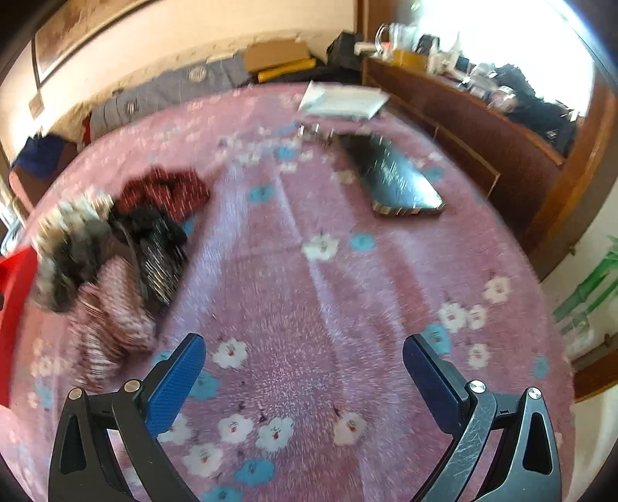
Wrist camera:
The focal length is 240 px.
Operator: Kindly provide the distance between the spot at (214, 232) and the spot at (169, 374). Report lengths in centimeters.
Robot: Looks like 13.5cm.
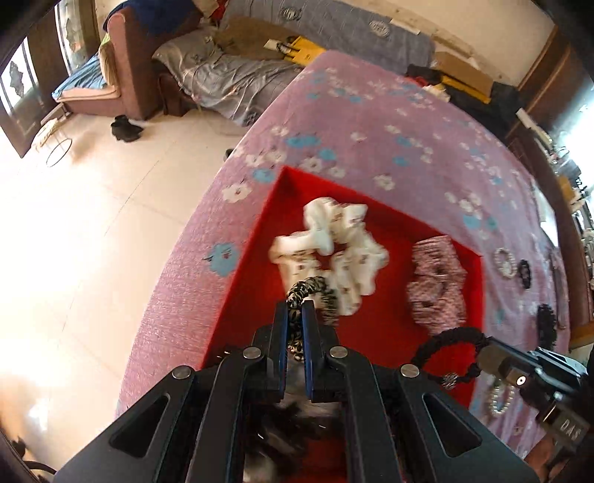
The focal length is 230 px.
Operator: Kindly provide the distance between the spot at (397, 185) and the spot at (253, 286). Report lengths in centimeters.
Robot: Looks like 20.6cm.
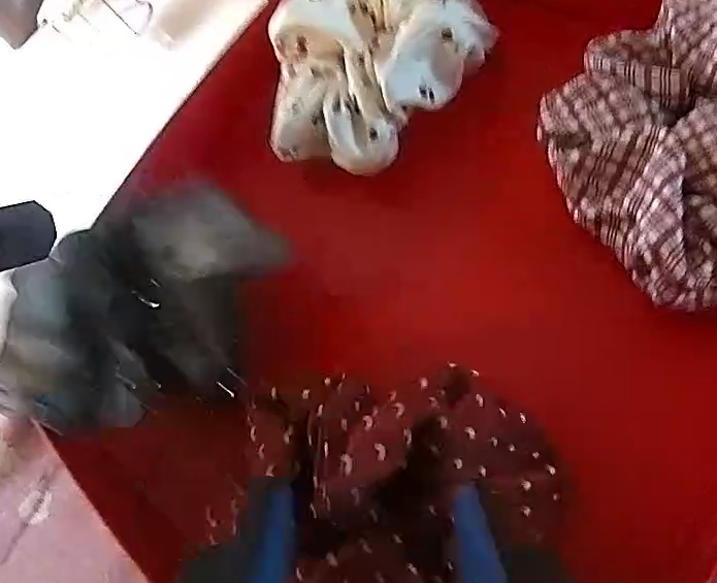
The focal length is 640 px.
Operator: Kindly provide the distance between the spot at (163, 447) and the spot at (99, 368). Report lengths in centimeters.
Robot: Looks like 4.0cm.
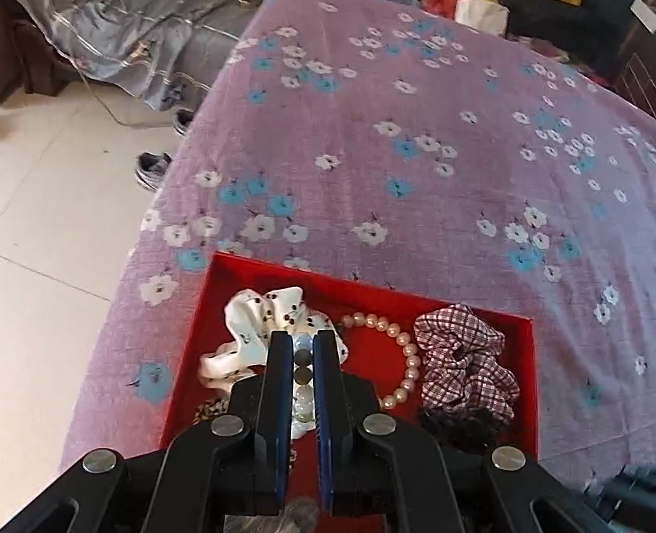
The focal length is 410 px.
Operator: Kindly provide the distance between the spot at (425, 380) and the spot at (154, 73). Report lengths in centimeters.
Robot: Looks like 123.3cm.
